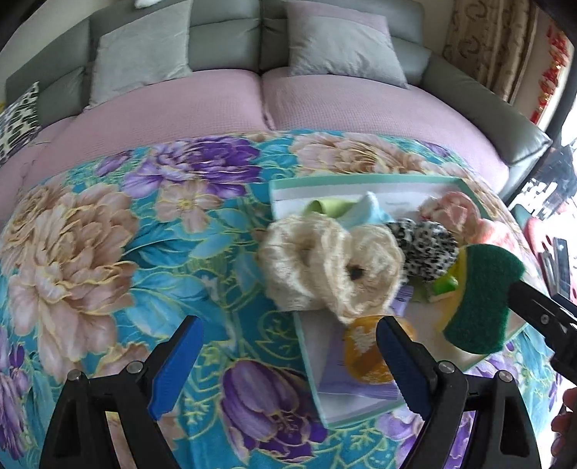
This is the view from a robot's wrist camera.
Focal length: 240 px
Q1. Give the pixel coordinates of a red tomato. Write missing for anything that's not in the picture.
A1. missing

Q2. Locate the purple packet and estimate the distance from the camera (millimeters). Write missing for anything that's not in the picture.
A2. x=347, y=386, 142 millimetres

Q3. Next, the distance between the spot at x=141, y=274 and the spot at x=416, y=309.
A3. 268 millimetres.

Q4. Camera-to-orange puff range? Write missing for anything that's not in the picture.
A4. 135 millimetres.

